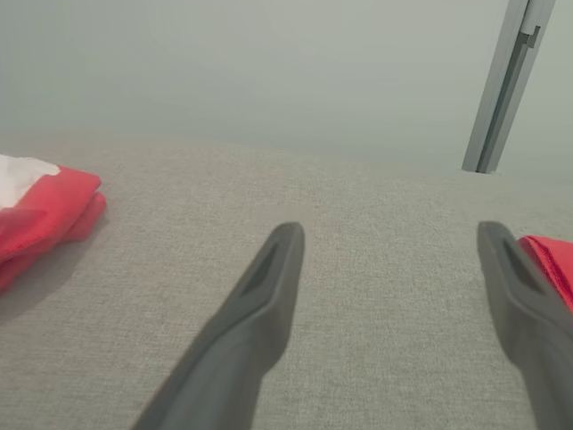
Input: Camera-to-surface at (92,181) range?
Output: 31.8 centimeters
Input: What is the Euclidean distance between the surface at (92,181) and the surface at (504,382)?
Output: 28.0 centimeters
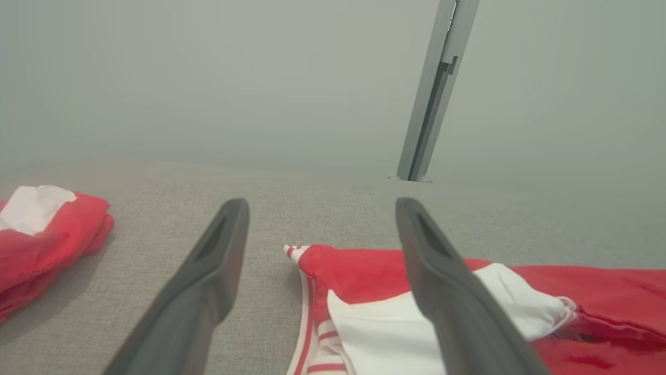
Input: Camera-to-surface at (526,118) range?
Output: 77.0 centimeters
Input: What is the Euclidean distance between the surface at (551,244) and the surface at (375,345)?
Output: 27.3 centimeters
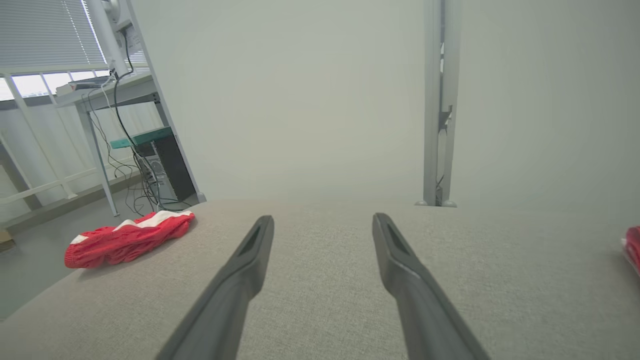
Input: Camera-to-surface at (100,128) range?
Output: 198.5 centimeters
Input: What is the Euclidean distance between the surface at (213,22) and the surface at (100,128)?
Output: 192.7 centimeters
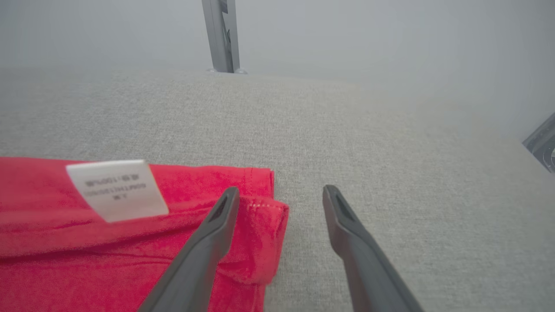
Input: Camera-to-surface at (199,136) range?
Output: 17.4 centimeters
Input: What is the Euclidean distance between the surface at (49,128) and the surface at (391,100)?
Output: 33.0 centimeters
